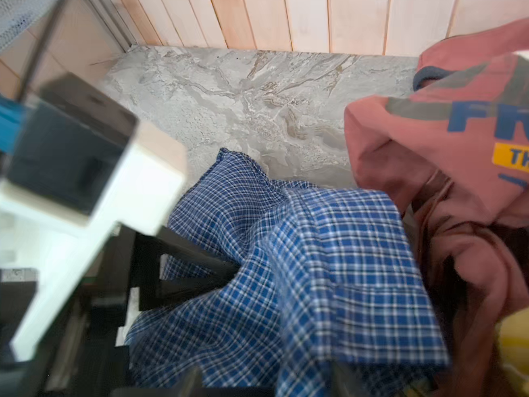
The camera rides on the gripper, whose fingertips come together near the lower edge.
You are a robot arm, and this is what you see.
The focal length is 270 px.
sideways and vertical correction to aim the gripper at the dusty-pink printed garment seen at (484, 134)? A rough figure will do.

107mm to the right, 65mm up.

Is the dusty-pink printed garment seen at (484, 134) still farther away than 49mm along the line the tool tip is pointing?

Yes.

